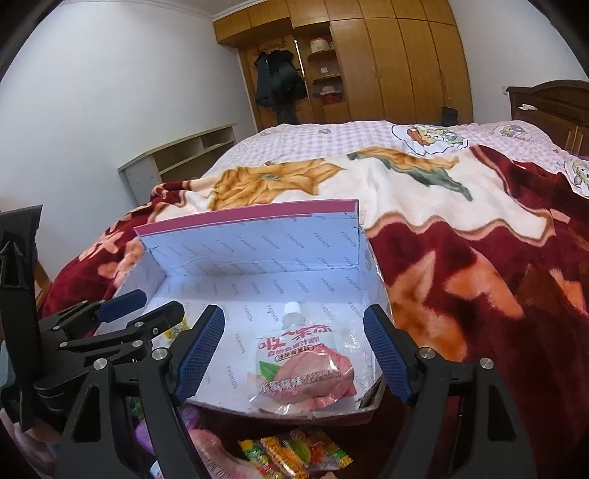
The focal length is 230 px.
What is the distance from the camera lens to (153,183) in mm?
1208

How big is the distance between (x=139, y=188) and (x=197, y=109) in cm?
119.6

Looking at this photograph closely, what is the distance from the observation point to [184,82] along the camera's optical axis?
160.8 centimetres

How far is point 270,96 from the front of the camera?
2588 millimetres

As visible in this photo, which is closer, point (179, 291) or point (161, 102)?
point (179, 291)

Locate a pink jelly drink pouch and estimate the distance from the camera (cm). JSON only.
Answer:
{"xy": [302, 365], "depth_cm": 13.3}

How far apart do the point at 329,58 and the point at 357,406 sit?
3.31 metres

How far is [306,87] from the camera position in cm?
251.3

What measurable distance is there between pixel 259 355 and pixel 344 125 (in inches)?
36.83

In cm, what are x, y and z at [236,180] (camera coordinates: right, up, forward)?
(-17.9, 20.5, 65.1)

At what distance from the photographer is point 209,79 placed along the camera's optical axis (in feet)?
6.40

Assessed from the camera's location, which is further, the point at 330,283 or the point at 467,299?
the point at 330,283

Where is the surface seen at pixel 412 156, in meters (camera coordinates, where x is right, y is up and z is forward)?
(0.329, 0.255, 0.538)

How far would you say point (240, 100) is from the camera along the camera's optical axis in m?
2.62

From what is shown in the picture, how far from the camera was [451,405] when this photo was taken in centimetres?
10.0

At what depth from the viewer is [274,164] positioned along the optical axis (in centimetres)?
73.4

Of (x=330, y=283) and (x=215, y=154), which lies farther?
(x=215, y=154)

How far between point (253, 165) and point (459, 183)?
2.293 feet
